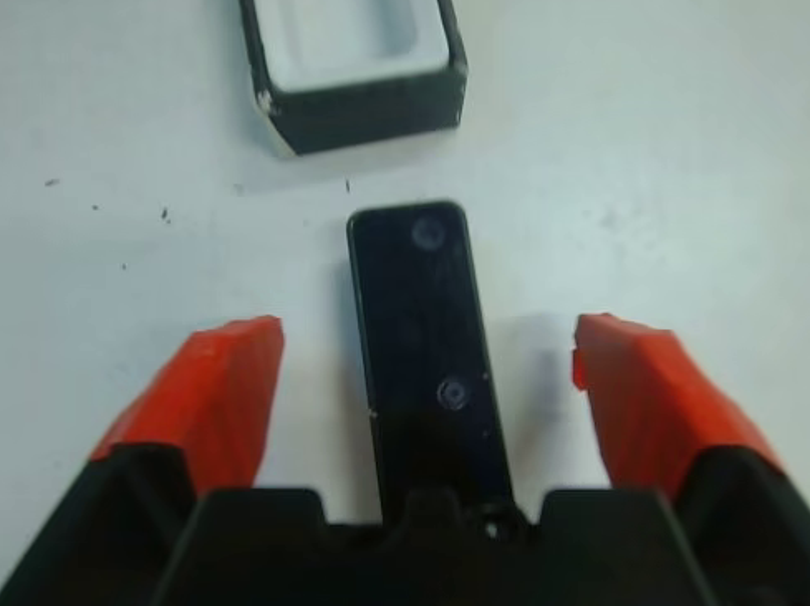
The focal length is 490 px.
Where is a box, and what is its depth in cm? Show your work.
Location: (345, 38)
Endpoints: (247, 54), (456, 20)
Size in pixels = √((456 − 247)² + (54 − 20)²) = 212 px
Physical size ≈ 4.9 cm
Depth = focal length × physical size ÷ size in pixels = 490 × 4.9 ÷ 212 = 11.3 cm
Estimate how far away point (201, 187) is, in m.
0.130
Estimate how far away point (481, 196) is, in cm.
13.1
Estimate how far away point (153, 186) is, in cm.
12.9
